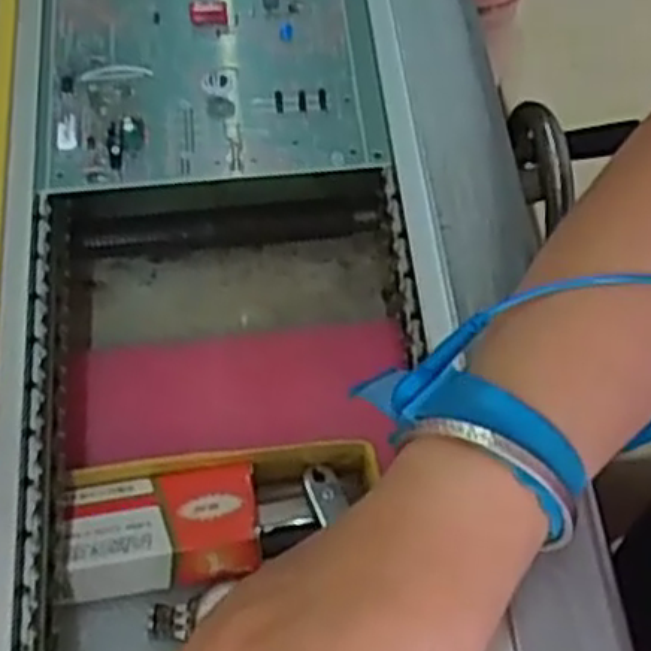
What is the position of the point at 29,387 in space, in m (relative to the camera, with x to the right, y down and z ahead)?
(-0.109, 0.023, 0.373)

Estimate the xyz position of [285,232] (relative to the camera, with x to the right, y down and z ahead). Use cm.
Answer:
(-1.9, -4.6, 49.7)

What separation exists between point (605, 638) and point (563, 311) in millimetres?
102

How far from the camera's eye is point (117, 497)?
1.357 feet

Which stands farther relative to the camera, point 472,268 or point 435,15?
point 435,15

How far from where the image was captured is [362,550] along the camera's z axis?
28.0cm

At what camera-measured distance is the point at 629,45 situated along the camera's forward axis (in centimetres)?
77.8

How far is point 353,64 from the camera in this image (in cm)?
44.6

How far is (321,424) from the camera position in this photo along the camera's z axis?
0.48m

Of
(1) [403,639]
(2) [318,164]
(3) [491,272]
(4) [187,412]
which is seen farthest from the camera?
(4) [187,412]

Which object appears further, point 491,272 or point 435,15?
point 435,15

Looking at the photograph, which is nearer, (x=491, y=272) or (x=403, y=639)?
(x=403, y=639)

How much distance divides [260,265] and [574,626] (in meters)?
0.26

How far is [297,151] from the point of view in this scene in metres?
0.43

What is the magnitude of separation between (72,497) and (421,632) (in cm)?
19.4

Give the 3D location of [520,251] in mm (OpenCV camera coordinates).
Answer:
(74, -28, 385)

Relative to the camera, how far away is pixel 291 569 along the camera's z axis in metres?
0.28

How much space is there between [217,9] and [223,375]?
167mm

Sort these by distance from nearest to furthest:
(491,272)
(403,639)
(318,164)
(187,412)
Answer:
(403,639) → (491,272) → (318,164) → (187,412)

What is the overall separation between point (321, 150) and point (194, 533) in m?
0.17

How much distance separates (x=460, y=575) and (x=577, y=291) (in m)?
0.10

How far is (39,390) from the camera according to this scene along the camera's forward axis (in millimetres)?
376

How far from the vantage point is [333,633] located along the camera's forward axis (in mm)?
265
